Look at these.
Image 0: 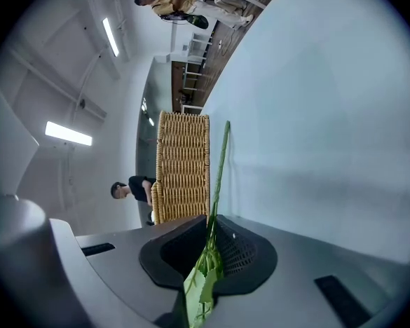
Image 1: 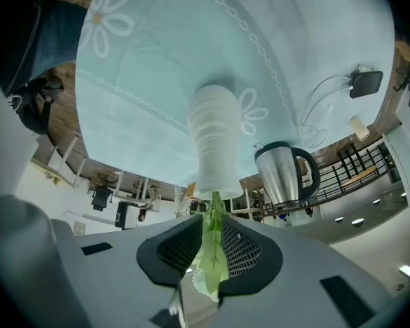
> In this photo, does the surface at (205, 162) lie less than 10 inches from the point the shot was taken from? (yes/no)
yes
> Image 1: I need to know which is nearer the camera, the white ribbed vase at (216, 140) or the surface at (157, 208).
the white ribbed vase at (216, 140)
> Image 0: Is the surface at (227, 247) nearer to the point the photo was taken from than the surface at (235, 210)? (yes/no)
yes
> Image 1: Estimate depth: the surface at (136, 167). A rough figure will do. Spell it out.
nineteen inches
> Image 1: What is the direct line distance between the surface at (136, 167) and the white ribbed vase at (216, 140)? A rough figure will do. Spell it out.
twenty inches
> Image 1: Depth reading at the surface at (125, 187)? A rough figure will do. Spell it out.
one hundred thirty-three inches
